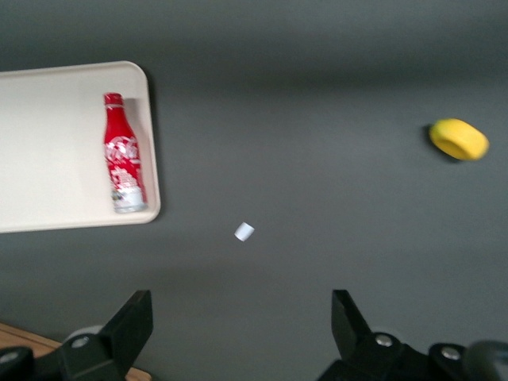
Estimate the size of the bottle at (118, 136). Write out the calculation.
Physical span ≈ 19.1 cm
Edges: (112, 93), (130, 211)
Apparent span = √((130 − 112)² + (211 − 93)²) = 119 px
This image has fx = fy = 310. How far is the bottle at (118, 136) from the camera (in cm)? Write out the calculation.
Distance from the camera = focal length × physical span / apparent span = 310 × 19.1 / 119 = 49.8 cm
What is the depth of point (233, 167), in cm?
52.2
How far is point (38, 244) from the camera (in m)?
0.54
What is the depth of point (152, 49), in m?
0.51
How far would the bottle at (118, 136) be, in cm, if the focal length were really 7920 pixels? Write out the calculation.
Distance from the camera = focal length × physical span / apparent span = 7920 × 19.1 / 119 = 1271.2 cm
